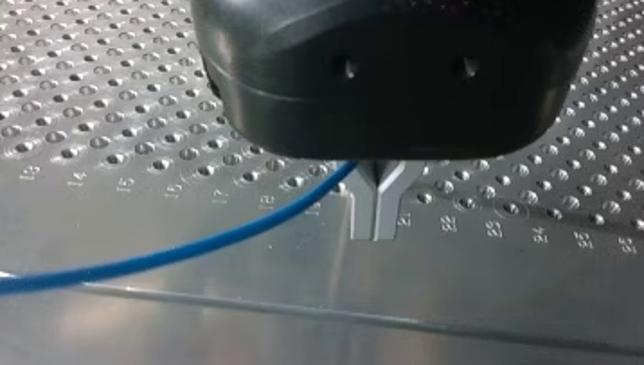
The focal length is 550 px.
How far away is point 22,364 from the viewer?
0.170 m

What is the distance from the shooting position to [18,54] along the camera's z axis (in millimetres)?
301

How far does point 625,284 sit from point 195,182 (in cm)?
18.6

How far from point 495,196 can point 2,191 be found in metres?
0.213

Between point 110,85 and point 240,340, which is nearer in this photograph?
point 240,340

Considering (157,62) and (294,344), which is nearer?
(294,344)

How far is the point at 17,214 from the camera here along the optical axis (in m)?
0.216

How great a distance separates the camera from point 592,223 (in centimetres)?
24.8

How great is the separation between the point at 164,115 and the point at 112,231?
0.260 ft

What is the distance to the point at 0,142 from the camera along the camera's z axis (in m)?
0.246

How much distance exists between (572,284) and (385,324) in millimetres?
83

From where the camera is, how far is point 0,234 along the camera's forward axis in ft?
0.682

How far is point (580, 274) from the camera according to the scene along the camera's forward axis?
223 mm

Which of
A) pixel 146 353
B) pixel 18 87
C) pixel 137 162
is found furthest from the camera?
pixel 18 87

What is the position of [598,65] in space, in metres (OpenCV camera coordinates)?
(0.185, -0.078, 0.368)

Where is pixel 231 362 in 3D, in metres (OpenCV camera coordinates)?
(-0.030, 0.059, 0.178)

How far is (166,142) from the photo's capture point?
25.9 centimetres

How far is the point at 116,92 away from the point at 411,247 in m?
0.171

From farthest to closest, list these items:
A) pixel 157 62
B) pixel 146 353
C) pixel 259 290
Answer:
1. pixel 157 62
2. pixel 259 290
3. pixel 146 353

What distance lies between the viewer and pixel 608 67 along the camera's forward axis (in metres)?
0.368

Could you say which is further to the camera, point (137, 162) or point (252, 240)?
point (137, 162)

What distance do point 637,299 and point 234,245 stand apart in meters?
0.163

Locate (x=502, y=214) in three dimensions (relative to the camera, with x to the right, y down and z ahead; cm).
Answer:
(8.2, 1.5, 24.6)
